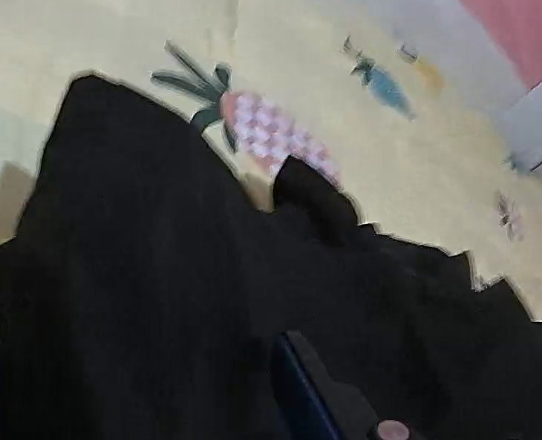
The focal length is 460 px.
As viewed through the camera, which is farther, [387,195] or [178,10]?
[387,195]

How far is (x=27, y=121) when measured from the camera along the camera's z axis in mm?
220

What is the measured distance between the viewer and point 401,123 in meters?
0.665

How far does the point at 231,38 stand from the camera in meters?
0.431

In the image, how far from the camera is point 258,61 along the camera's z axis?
1.459 ft

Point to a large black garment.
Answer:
[143,228]

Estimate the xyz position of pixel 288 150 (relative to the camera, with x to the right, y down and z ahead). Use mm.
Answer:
(16, -59, 396)

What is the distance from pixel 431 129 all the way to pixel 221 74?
508 mm

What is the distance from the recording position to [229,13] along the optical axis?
45.5cm

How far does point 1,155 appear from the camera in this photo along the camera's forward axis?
0.198m

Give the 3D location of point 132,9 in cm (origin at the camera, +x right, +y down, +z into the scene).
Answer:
(-10.9, -18.1, 34.6)

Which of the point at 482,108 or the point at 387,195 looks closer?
the point at 387,195

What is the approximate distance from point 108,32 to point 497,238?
751 millimetres

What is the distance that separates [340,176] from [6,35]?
32.0 centimetres

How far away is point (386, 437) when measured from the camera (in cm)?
7.6

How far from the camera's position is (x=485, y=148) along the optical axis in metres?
1.008

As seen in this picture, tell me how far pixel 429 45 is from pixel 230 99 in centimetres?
75.5

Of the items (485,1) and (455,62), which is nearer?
(485,1)
